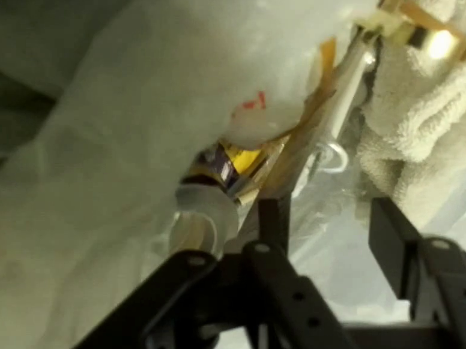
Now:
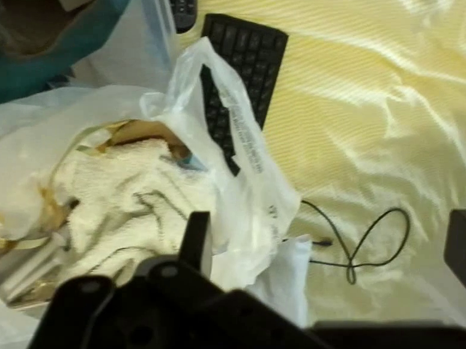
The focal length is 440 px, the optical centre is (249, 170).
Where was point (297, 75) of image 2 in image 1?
out of view
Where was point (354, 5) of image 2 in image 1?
out of view
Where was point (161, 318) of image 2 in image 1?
on the gripper
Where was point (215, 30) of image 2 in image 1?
out of view
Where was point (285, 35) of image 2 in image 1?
out of view
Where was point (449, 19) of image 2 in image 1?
out of view
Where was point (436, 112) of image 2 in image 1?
out of view
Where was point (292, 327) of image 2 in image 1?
on the gripper
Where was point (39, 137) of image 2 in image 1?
out of view
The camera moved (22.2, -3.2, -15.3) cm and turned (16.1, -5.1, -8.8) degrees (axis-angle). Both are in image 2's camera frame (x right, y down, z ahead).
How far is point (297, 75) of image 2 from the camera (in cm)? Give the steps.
Same point in image 1: out of view, so can't triangulate
Depth by eye ~ 69.1 cm
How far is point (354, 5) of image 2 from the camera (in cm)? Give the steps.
Same point in image 1: out of view, so can't triangulate
Depth by eye ~ 66.0 cm
